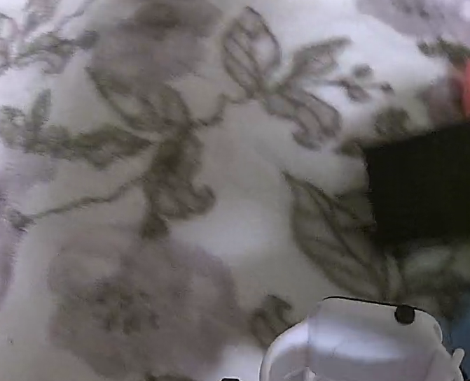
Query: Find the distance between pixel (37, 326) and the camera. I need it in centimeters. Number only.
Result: 15
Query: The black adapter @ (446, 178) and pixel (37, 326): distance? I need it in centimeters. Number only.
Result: 16
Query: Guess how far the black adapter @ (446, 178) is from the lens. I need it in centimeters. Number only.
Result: 13
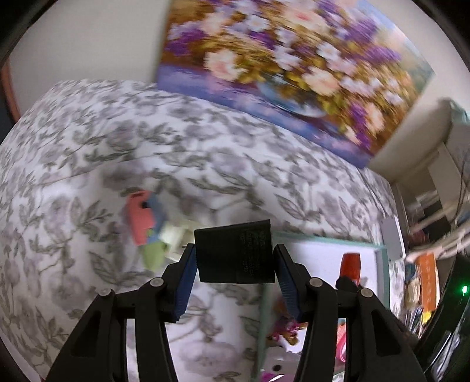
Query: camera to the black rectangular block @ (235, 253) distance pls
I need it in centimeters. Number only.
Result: 11
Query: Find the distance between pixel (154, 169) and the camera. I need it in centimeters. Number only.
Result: 25
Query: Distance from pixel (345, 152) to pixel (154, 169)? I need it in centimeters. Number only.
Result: 43
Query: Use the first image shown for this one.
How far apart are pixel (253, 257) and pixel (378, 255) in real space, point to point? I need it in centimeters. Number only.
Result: 5
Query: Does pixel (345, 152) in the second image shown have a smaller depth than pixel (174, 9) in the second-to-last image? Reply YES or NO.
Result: NO
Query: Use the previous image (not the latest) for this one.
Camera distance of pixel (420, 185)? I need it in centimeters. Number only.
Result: 13
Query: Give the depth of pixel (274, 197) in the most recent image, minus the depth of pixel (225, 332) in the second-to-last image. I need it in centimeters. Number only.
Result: 14
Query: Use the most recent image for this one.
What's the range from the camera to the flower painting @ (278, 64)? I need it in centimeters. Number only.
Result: 27
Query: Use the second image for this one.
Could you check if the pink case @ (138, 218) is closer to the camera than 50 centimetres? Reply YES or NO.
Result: YES
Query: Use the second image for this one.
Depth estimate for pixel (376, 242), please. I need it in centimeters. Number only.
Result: 32
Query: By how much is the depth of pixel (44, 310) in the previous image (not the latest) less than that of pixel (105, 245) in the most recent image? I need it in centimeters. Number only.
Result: 4
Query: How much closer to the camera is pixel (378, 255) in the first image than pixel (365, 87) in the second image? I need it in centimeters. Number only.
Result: 10
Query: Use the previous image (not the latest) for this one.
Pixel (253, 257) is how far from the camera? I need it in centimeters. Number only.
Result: 15
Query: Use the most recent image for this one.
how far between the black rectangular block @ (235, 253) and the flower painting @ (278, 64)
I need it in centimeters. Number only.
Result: 36
